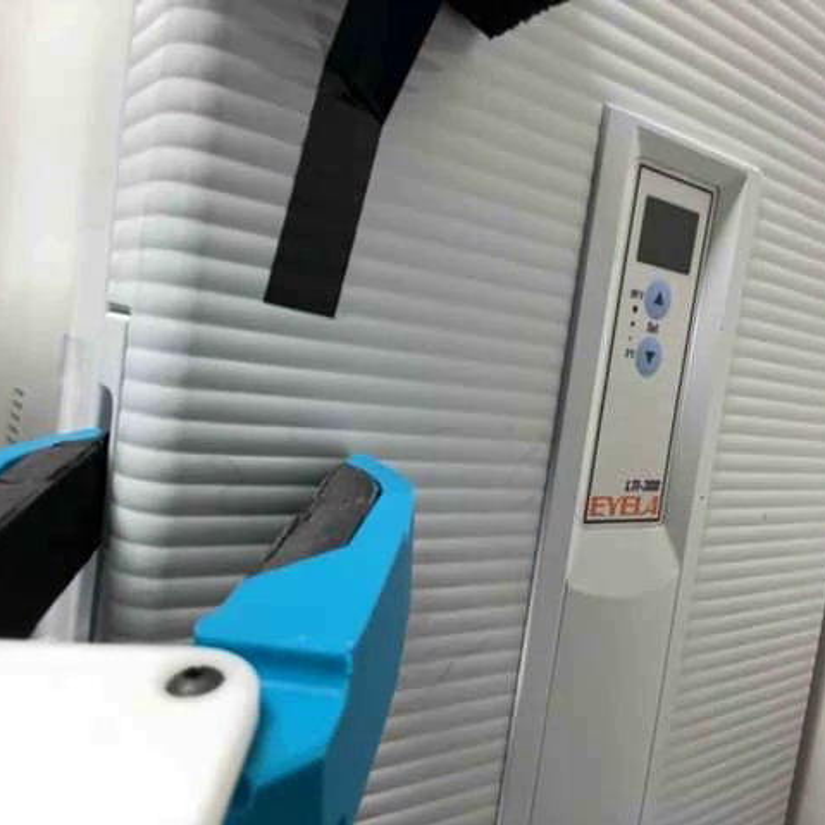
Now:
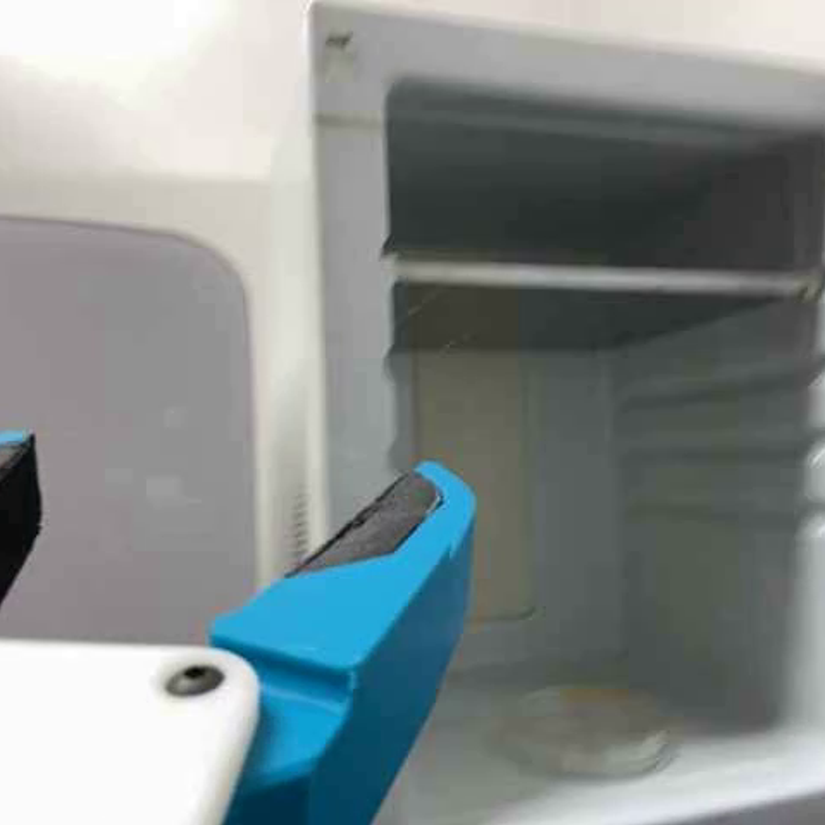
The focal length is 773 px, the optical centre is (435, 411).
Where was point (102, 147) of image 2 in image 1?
out of view
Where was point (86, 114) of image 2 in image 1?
out of view
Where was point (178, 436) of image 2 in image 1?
out of view
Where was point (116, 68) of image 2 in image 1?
out of view
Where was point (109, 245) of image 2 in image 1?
out of view
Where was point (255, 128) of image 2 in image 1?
out of view
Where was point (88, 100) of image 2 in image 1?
out of view
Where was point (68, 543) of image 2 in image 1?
out of view
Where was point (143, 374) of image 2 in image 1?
out of view
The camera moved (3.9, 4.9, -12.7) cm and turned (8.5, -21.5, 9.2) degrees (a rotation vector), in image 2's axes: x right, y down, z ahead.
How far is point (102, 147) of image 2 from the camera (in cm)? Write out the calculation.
Match in image 1: out of view, so can't triangulate
Depth by eye ≈ 35.8 cm
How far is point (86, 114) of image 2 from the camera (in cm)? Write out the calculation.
Match in image 1: out of view, so can't triangulate
Depth by eye ≈ 35.8 cm
